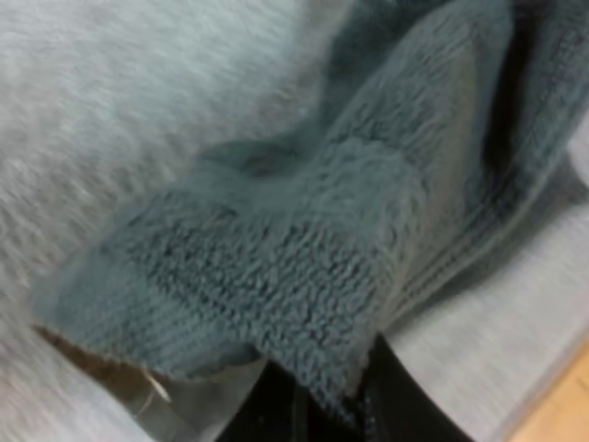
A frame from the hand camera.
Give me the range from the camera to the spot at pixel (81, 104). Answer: The spot at pixel (81, 104) lies at roughly 24.6 centimeters from the camera.
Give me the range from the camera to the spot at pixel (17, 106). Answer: The spot at pixel (17, 106) lies at roughly 24.0 centimeters from the camera.
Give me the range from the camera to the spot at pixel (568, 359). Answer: The spot at pixel (568, 359) lies at roughly 31.6 centimeters from the camera.
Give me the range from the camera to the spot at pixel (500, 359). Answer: The spot at pixel (500, 359) lies at roughly 30.5 centimeters from the camera.
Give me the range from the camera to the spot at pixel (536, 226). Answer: The spot at pixel (536, 226) lies at roughly 30.7 centimeters from the camera.
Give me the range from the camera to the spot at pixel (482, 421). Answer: The spot at pixel (482, 421) lies at roughly 30.4 centimeters from the camera.
